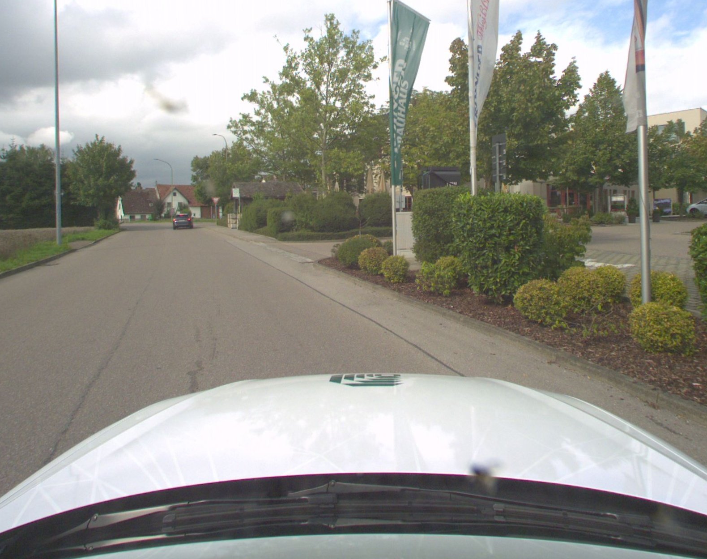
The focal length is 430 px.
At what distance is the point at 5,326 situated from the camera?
6771mm

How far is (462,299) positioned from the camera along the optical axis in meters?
6.68

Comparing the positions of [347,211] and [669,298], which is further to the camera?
[347,211]

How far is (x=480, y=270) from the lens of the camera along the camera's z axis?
5941mm

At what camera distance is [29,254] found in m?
17.3

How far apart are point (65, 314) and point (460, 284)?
22.3 feet

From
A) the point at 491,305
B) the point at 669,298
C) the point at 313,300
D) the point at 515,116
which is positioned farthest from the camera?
the point at 515,116

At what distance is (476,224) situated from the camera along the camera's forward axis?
577 centimetres

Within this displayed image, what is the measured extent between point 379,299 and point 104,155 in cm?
4304

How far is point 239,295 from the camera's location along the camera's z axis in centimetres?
857

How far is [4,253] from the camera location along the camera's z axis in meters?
15.0

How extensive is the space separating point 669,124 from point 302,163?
98.2 ft

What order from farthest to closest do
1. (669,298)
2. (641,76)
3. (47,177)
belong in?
(47,177), (669,298), (641,76)

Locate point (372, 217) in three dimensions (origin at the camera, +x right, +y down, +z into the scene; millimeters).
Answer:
(964, -3136, 21625)

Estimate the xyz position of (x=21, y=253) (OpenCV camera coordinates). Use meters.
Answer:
(-12.86, -1.07, 17.05)

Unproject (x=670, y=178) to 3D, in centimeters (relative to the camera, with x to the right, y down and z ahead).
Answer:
(2085, -654, 2751)

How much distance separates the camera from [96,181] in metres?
41.1

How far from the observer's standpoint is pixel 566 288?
5746mm

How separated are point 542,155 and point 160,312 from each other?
1171 cm

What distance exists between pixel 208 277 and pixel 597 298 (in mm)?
8563

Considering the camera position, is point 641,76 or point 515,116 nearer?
point 641,76

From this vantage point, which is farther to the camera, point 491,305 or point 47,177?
point 47,177

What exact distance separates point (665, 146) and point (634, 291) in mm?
23707
